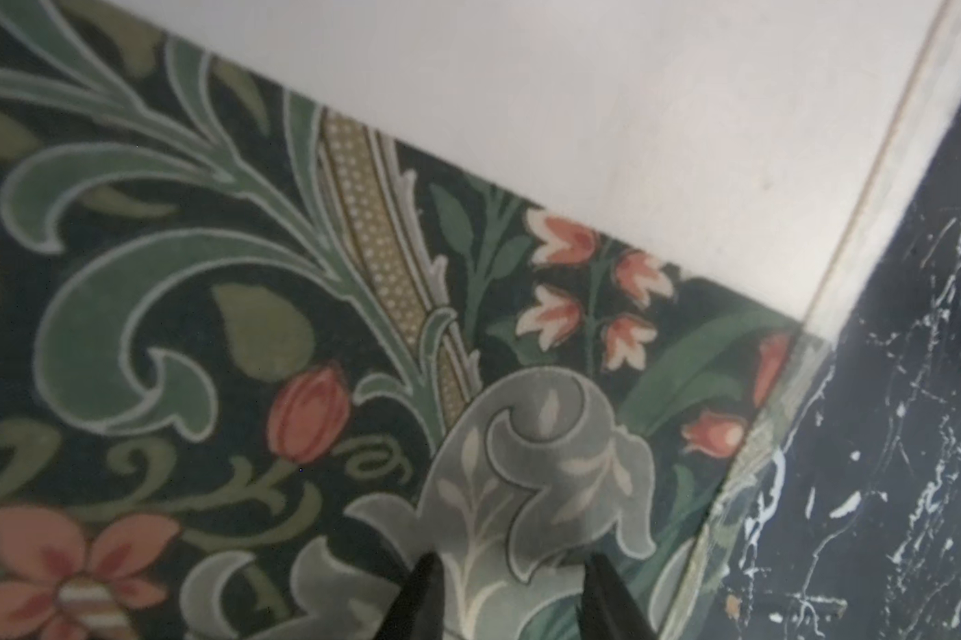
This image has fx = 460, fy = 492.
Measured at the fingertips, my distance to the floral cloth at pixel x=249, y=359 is 6.5 centimetres.
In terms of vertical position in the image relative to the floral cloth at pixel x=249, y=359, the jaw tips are further down.
